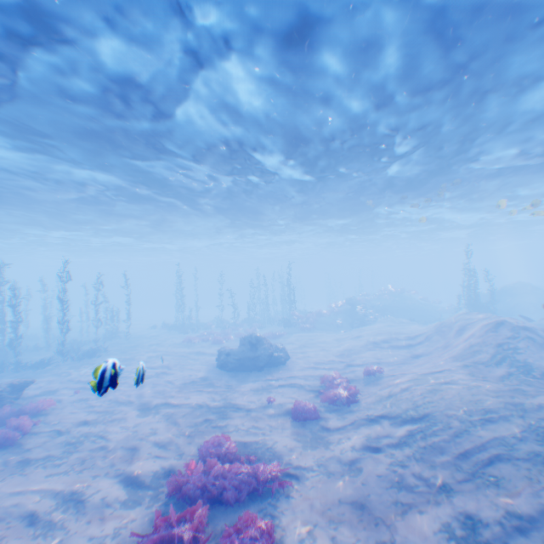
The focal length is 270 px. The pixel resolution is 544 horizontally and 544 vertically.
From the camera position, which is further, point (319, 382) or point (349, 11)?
point (319, 382)

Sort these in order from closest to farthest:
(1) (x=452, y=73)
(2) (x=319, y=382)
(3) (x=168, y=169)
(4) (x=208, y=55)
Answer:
(4) (x=208, y=55)
(1) (x=452, y=73)
(2) (x=319, y=382)
(3) (x=168, y=169)

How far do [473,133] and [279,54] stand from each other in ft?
36.6

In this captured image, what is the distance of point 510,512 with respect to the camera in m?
5.11

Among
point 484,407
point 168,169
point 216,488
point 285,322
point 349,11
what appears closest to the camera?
point 216,488

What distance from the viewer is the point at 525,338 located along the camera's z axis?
1191cm

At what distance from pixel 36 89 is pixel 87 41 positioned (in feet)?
11.6

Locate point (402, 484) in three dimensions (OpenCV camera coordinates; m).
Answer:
(3.17, 5.17, 6.61)

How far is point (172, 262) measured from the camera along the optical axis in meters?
75.4

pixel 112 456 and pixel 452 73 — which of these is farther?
pixel 452 73

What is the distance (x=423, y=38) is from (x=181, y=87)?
8.02m

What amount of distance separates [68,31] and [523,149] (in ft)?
71.1

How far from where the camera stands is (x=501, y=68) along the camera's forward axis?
31.1 feet

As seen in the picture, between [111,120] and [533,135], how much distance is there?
2059cm

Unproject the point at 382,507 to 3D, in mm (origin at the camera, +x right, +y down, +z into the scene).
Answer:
(2526, 5394, 6242)

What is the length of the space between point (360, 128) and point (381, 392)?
39.8 feet

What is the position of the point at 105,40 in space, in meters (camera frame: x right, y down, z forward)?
(-4.81, -6.71, 7.88)

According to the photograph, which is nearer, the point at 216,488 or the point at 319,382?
the point at 216,488

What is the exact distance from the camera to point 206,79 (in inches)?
374

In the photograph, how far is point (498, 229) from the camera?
42.5m

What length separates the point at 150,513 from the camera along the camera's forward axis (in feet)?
21.8

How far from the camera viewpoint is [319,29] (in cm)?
778

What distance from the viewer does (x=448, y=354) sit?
13828mm
